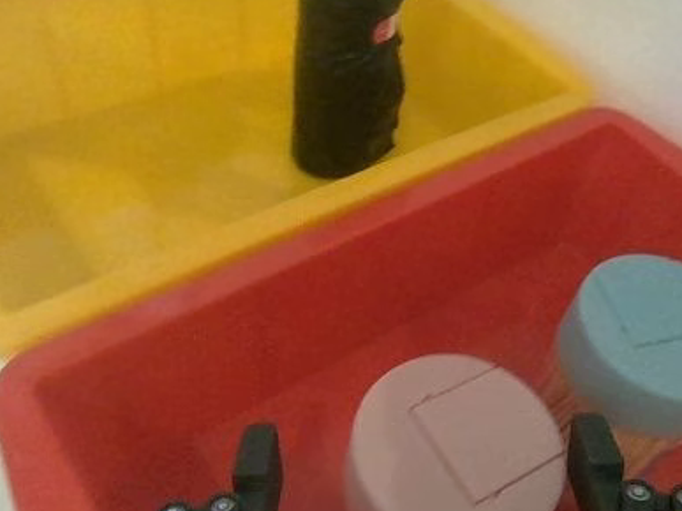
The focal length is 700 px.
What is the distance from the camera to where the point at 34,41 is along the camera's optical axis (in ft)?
1.05

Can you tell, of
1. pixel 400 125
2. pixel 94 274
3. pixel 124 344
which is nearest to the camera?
pixel 124 344

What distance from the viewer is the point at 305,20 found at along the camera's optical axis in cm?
26.9

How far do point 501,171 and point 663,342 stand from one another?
9.5cm

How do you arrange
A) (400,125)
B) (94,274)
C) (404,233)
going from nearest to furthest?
(404,233)
(94,274)
(400,125)

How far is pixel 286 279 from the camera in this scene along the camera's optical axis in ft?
0.71

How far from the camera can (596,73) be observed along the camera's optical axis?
30.5 centimetres

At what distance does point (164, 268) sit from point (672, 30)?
0.713 feet

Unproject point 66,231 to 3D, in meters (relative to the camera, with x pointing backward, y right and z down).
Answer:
(-0.305, -0.117, -0.010)

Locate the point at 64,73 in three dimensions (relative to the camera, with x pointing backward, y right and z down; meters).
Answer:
(-0.335, -0.128, -0.085)

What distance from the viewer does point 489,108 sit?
1.069ft

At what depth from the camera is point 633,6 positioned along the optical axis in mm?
282

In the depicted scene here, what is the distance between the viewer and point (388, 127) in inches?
12.44

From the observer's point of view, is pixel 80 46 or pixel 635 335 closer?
pixel 635 335

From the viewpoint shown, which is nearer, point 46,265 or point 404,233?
point 404,233

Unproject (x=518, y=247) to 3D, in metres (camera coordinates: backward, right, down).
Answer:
(-0.287, 0.075, -0.003)

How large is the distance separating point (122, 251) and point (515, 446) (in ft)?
0.65

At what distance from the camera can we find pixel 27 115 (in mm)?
339

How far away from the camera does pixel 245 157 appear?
33.7 cm

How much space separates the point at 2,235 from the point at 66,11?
103mm

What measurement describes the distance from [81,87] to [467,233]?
204 millimetres

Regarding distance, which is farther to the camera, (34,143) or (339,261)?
(34,143)

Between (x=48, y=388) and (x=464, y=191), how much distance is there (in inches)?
5.64
